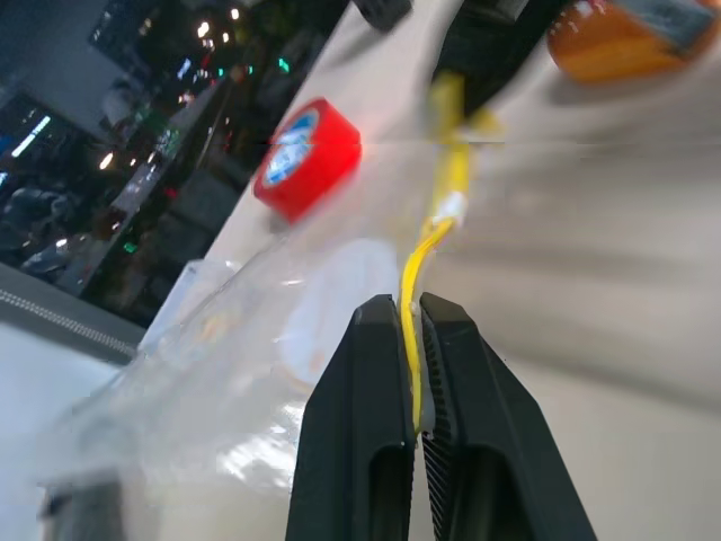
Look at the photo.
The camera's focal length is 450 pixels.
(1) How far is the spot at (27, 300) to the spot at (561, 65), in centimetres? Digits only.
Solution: 74.3
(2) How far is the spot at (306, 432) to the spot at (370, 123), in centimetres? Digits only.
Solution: 42.1
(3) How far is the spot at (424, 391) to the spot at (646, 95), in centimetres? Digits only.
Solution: 22.0
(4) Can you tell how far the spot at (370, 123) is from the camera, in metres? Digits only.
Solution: 0.446
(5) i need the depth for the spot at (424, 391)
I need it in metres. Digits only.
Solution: 0.074
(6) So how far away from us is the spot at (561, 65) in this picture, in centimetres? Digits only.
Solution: 24.2
